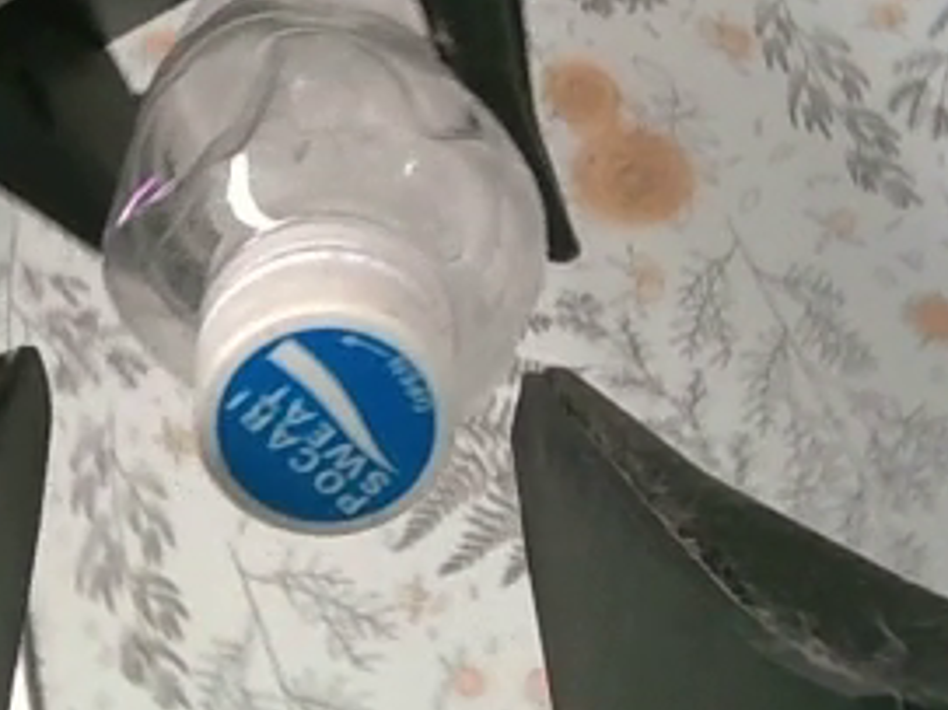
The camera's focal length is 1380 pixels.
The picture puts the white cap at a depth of 14.7 cm.
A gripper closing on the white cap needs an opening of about 2.8 cm.
